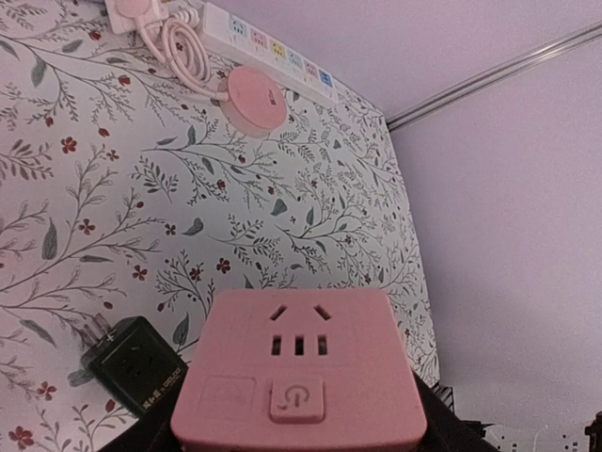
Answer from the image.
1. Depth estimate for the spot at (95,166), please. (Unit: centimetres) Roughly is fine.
about 25 centimeters
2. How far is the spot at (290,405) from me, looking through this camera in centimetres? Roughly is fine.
about 6 centimeters
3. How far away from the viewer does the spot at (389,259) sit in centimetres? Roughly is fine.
about 60 centimeters
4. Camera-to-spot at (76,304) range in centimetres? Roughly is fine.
about 21 centimeters
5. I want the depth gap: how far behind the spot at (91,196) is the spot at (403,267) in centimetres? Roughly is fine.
about 39 centimeters
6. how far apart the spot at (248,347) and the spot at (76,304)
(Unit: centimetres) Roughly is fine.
about 21 centimeters
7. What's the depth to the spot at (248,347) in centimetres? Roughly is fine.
about 8 centimeters
